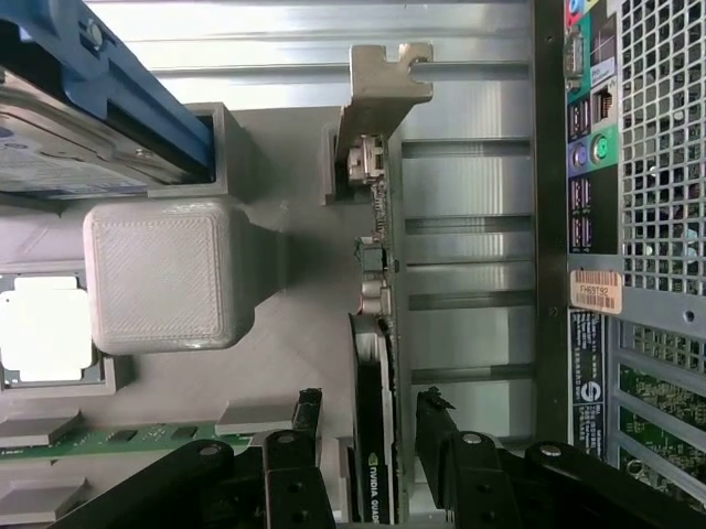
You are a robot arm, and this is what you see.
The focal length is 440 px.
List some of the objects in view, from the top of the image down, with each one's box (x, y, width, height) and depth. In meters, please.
1. hard drive: [0, 0, 213, 198], 0.096 m
2. gray plastic block: [148, 102, 107, 101], 0.188 m
3. gray plastic block: [0, 356, 133, 44], 0.207 m
4. gray plastic block: [215, 404, 78, 31], 0.205 m
5. gray plastic block: [0, 410, 81, 39], 0.199 m
6. green RAM module: [0, 423, 250, 42], 0.203 m
7. gray plastic block: [0, 478, 86, 48], 0.205 m

